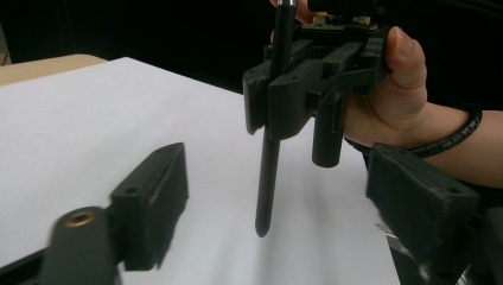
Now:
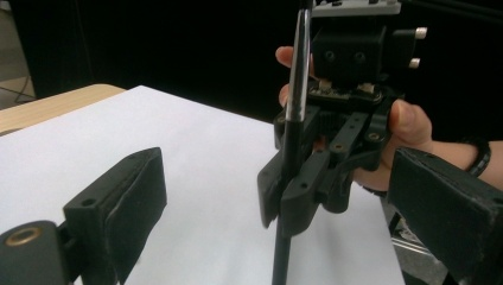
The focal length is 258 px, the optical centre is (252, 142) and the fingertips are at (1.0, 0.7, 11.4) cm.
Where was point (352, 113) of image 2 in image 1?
[347, 43]
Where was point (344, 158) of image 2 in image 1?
[338, 71]
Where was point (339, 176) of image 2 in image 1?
[332, 91]
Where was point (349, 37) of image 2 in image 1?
out of view
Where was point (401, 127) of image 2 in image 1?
[398, 55]
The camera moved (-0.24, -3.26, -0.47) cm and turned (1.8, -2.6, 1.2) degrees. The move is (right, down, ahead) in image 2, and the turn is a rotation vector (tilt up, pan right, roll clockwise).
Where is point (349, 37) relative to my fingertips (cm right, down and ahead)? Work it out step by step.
Match in image 1: out of view, so can't triangulate
Depth by eye ≈ 16.4 cm
Right of the camera = (x − centre x) × depth / focal length = (349 − 252) × 16.4 / 258 = 6.2 cm
Down from the camera = (y − centre y) × depth / focal length = (37 − 142) × 16.4 / 258 = -6.7 cm
Offset = (right, down, depth) − fingertips = (6.2, -6.7, 16.4) − (1.0, 0.7, 11.4) = (5.2, -7.4, 5.0) cm
Between the fingers? no
